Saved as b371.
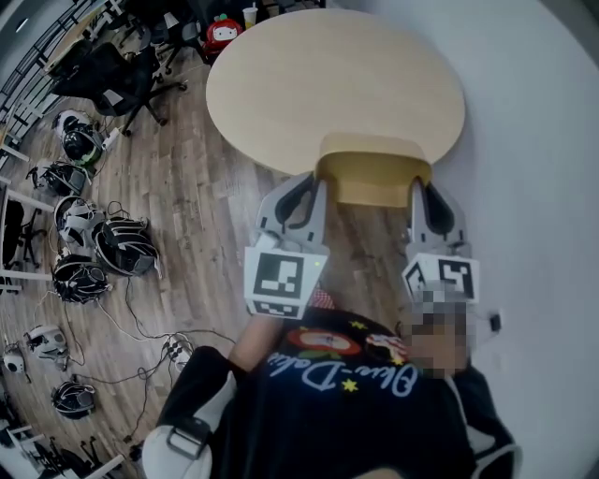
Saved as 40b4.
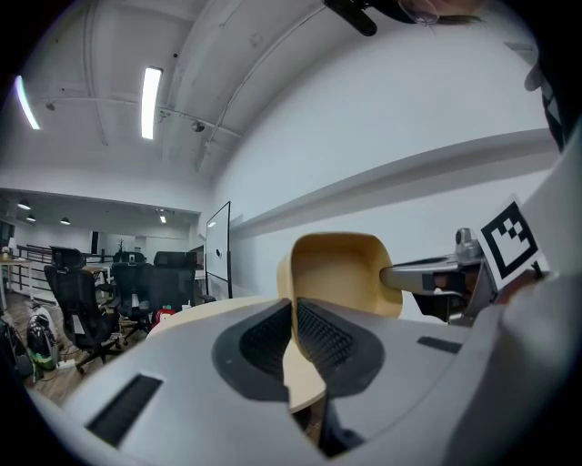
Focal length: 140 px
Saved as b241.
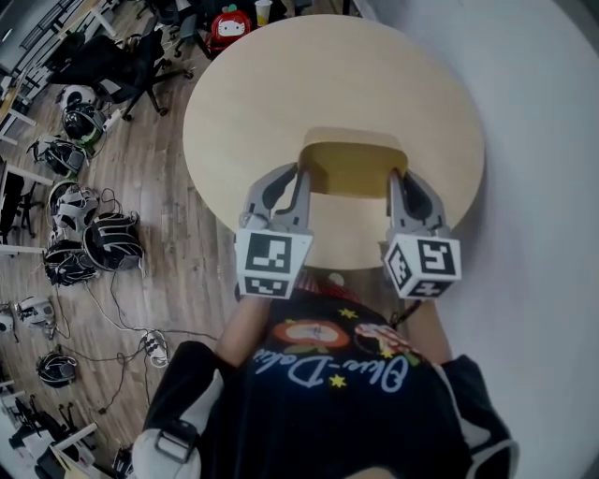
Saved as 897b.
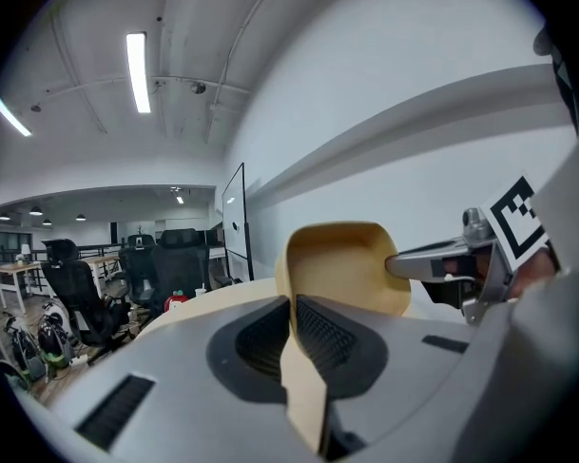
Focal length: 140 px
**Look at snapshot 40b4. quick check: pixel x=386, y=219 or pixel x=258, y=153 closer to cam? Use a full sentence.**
Of pixel x=258, y=153 and pixel x=386, y=219, the one nearer the lens is pixel x=386, y=219.

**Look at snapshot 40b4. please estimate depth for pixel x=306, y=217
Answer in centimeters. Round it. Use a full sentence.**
From the lens, pixel x=306, y=217 is about 108cm away.

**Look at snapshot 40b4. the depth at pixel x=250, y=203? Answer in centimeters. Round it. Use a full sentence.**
The camera's distance to pixel x=250, y=203 comes out to 145cm.

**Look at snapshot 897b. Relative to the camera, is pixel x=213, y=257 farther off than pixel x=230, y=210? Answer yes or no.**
yes

